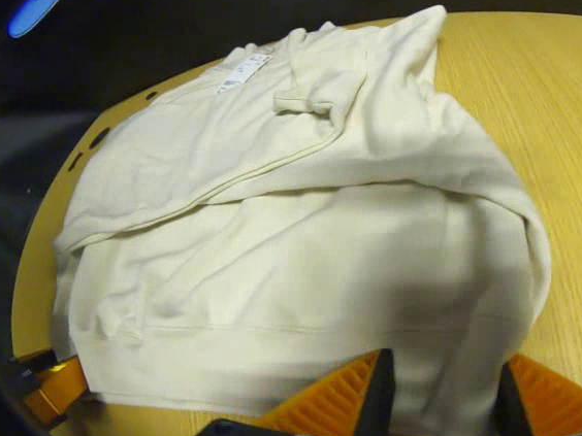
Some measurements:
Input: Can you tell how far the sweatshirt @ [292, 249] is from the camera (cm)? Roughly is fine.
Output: About 19 cm.
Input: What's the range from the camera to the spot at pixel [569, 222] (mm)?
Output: About 138 mm.
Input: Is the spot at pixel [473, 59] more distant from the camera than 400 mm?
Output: No.
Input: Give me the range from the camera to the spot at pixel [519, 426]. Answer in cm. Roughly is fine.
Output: About 7 cm.
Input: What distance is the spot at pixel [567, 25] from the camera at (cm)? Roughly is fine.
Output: About 26 cm.
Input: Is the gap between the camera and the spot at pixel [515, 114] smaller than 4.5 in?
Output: No.
